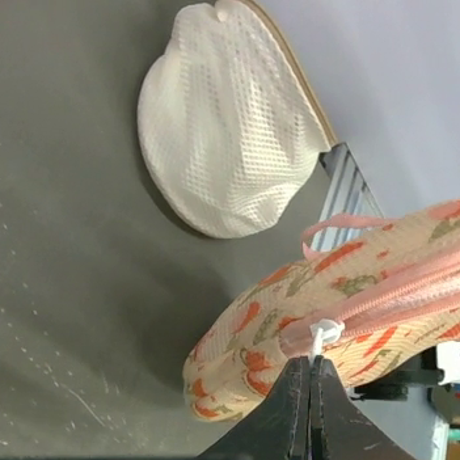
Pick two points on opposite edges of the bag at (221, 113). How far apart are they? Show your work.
Physical size ≈ 17.4 cm
Endpoints: (174, 23), (277, 221)
Apparent size = √((277 - 174)² + (221 - 23)²) = 223 px
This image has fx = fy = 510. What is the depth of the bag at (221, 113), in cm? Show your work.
Depth = focal length × physical size / apparent size = 510 × 17.4 / 223 = 39.8 cm
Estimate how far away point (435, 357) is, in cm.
49.3
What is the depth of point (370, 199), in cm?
77.6
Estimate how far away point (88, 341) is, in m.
0.35
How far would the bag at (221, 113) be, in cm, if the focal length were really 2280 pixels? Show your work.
Depth = focal length × physical size / apparent size = 2280 × 17.4 / 223 = 177.9 cm
